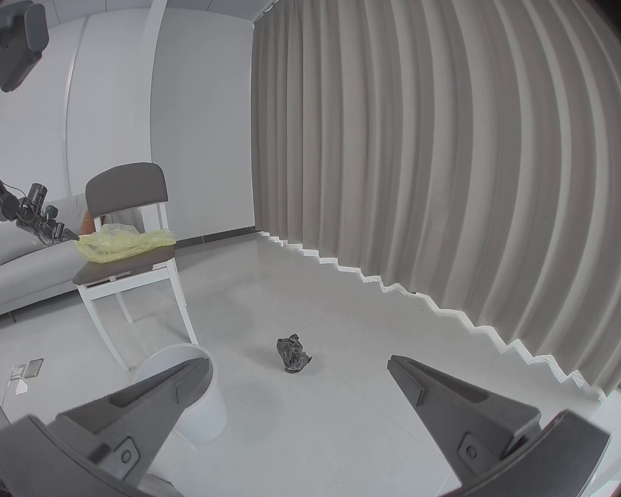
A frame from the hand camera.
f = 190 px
Of the two, the spot at (348, 427) and the spot at (223, 370), the farther is the spot at (223, 370).
Measured from the camera, the spot at (231, 109) is 1.91 metres away.
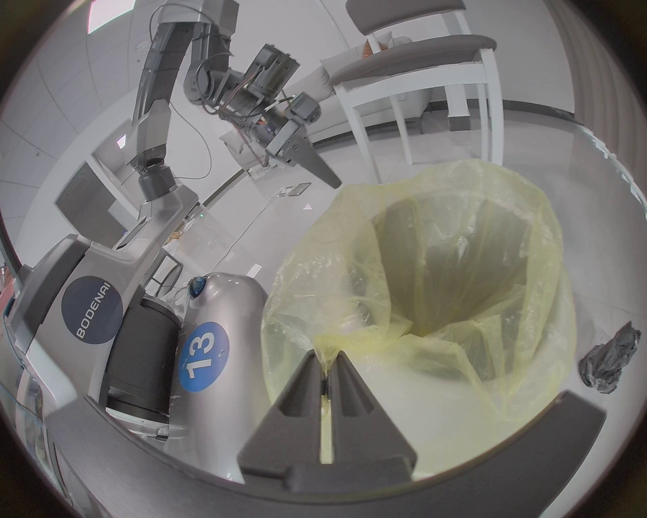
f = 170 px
Of the two, the spot at (361, 175) and the spot at (179, 188), the farther is the spot at (361, 175).
Measured from the camera, the spot at (307, 201) is 0.94 metres away.
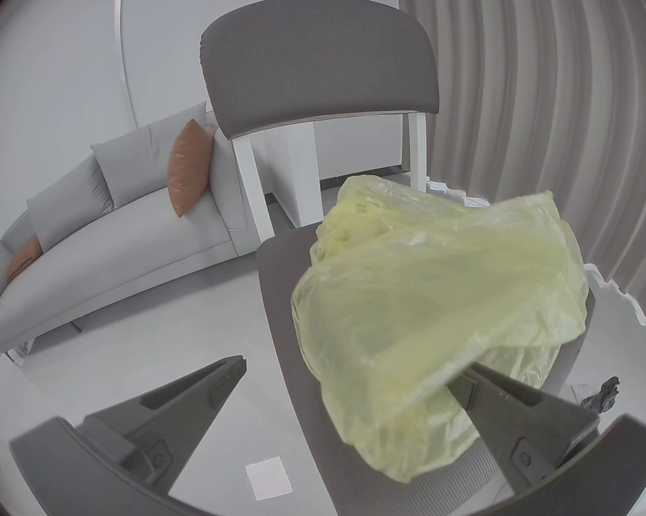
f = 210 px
Of the two, the spot at (422, 104) and the spot at (201, 172), the farther is the spot at (201, 172).
Measured from the camera, the spot at (223, 165) is 0.65 metres away.
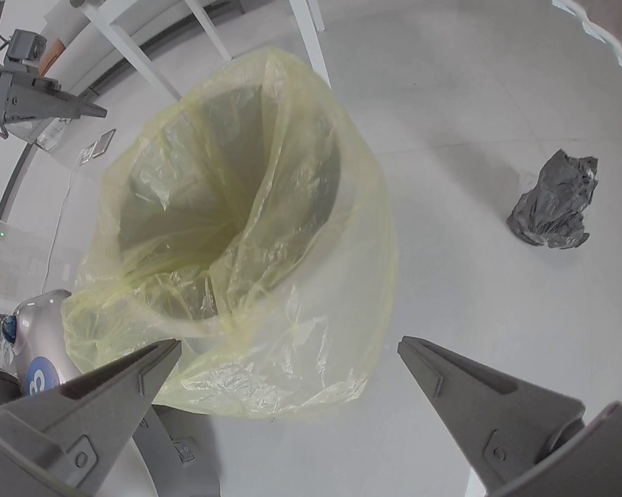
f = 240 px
Of the two, the spot at (459, 36) and the spot at (450, 151), the farther is the spot at (459, 36).
Measured from the camera, the spot at (483, 157) is 0.34 metres away.
